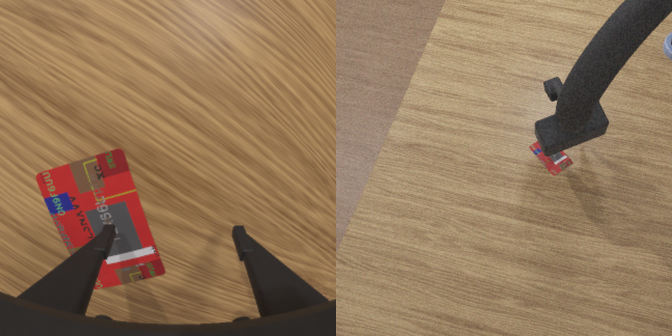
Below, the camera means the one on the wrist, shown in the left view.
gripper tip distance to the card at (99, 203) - 4 centimetres
